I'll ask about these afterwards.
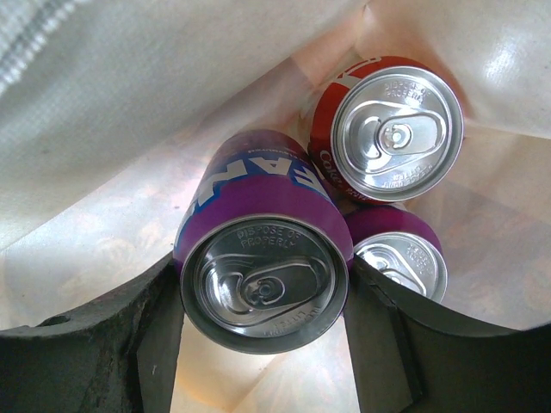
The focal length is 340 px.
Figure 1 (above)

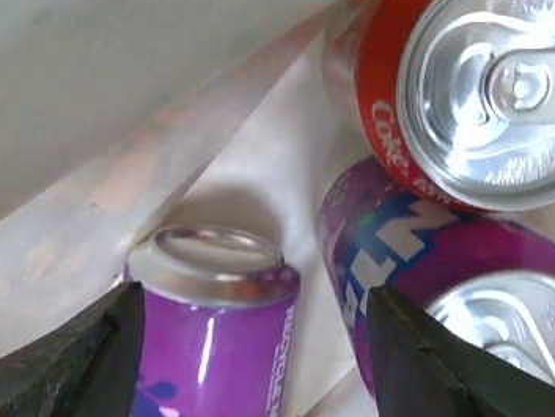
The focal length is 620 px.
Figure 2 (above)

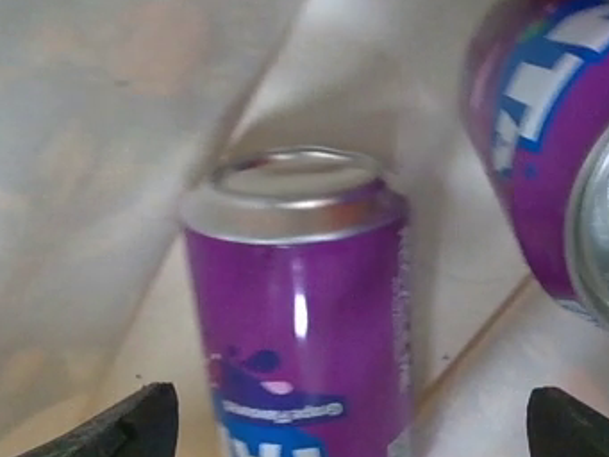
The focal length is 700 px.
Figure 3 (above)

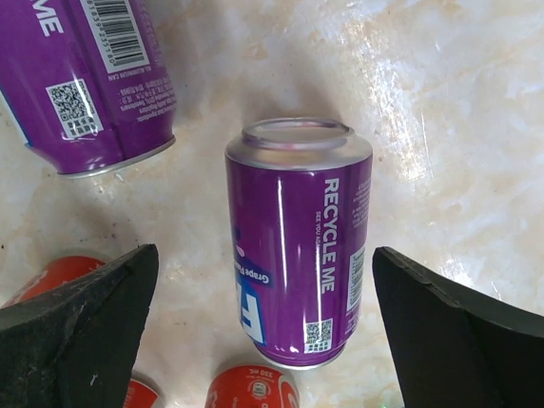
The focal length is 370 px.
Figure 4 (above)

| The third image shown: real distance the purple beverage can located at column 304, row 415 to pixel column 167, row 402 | 6.1 centimeters |
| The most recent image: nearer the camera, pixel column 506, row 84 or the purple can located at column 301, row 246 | the purple can located at column 301, row 246 |
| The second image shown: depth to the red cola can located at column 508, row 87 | 12.6 centimeters |
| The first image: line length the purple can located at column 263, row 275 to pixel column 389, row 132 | 7.5 centimeters |
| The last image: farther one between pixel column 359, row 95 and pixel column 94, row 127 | pixel column 359, row 95 |
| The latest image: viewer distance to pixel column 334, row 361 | 26.1 centimeters |
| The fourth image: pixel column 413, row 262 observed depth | 12.4 centimeters |
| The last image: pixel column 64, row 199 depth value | 21.8 centimeters |
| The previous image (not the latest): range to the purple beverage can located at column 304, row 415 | 19.3 centimeters |
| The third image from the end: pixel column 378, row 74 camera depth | 13.4 centimeters |
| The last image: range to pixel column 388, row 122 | 19.3 centimeters |
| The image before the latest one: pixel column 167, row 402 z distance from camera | 14.1 centimeters |
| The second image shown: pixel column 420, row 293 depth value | 14.5 centimeters |
